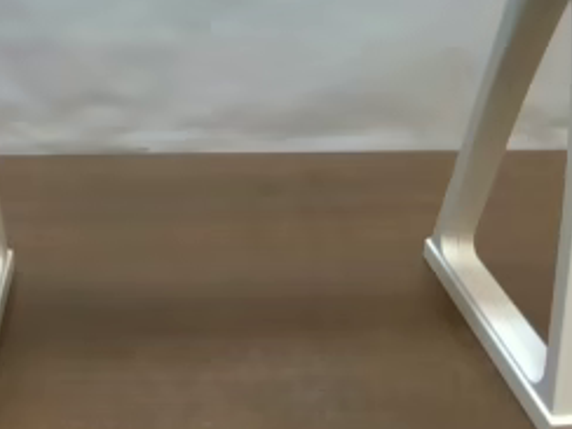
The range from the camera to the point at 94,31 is 23.3 inches.
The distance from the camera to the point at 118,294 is 17.7 inches.
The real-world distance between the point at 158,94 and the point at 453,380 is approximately 13.5 inches.
